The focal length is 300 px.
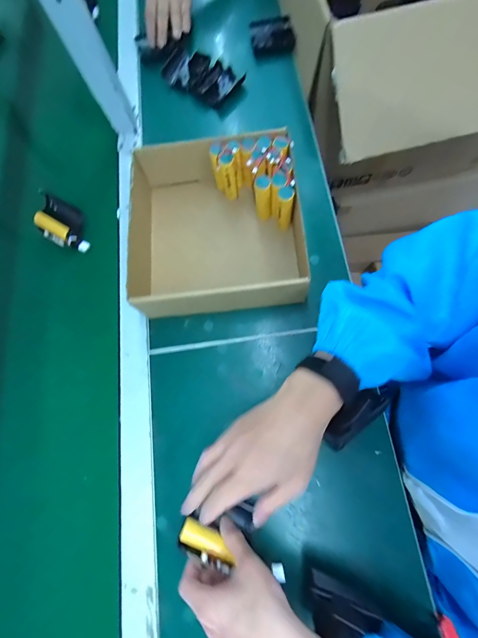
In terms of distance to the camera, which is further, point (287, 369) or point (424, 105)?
point (424, 105)

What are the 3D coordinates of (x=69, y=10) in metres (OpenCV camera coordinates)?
(-0.213, -0.387, 0.375)

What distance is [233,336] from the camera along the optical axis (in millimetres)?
424

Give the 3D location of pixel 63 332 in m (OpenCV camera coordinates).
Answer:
(-0.277, 0.022, 0.471)

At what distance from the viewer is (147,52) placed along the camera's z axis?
0.59 metres

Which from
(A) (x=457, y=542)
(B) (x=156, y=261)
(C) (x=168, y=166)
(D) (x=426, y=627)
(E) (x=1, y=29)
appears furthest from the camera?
(E) (x=1, y=29)

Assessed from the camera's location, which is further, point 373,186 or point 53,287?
point 373,186

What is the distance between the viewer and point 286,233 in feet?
1.47

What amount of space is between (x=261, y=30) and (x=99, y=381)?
2.300ft

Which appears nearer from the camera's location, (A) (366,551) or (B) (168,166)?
(A) (366,551)

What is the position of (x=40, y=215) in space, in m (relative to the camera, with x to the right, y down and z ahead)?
(-0.320, -0.166, 0.482)

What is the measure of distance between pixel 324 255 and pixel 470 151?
0.63 meters

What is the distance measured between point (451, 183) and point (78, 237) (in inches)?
36.79

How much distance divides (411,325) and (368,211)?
0.68 meters

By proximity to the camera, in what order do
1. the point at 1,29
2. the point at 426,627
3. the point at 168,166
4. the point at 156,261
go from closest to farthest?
the point at 426,627 < the point at 168,166 < the point at 156,261 < the point at 1,29

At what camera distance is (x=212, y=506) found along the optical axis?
0.27 metres

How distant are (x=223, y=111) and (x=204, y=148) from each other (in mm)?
171

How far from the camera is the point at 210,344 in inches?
16.49

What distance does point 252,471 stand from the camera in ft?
0.84

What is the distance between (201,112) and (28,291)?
0.43 m

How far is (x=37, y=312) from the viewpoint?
465 millimetres

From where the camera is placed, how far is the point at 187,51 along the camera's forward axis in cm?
56.3

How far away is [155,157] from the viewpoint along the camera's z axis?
450mm
